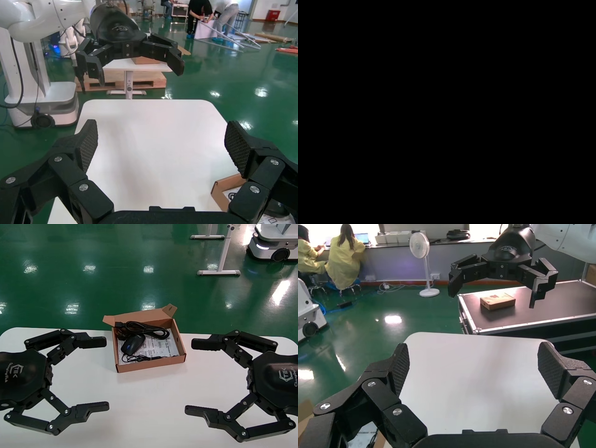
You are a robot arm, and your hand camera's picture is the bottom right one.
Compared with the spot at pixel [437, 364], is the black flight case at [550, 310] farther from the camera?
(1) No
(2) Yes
(2) Yes

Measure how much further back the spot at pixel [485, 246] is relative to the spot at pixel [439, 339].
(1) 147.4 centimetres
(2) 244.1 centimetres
(2) 244.1 centimetres

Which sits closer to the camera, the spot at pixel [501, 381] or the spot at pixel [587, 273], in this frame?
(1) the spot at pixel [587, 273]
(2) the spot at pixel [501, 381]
(2) the spot at pixel [501, 381]

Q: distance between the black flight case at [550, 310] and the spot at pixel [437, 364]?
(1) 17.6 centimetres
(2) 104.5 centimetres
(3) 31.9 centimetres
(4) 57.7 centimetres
(2) 104.5 centimetres

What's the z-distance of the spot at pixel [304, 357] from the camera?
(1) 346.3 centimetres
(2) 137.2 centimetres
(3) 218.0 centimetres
(3) 218.0 centimetres

